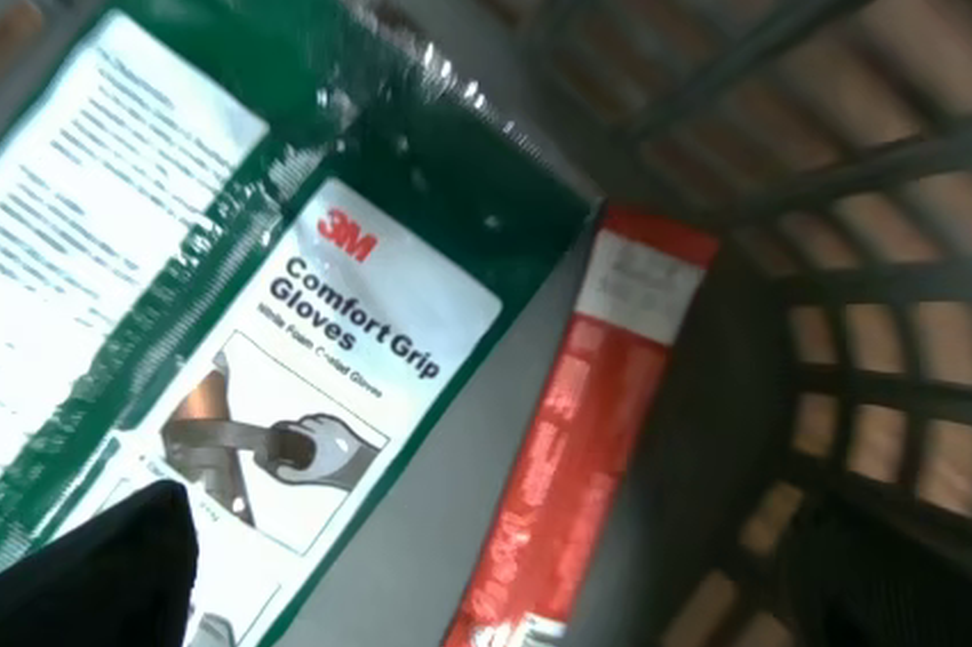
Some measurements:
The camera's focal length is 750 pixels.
Horizontal centring requires the packet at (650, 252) to move toward the left.
Pushing the gray basket at (854, 51) to the packet moves it, in depth from the camera, farther
The gray basket at (854, 51) lies, in relation to the packet, on the right side of it in the image.
Carrying the barcode to the gray basket at (854, 51) means a horizontal move to the right in the frame.
Distance to the camera of the gray basket at (854, 51), compared with the barcode: closer.
Vertical direction of the barcode from the gray basket at (854, 51) in the frame: down
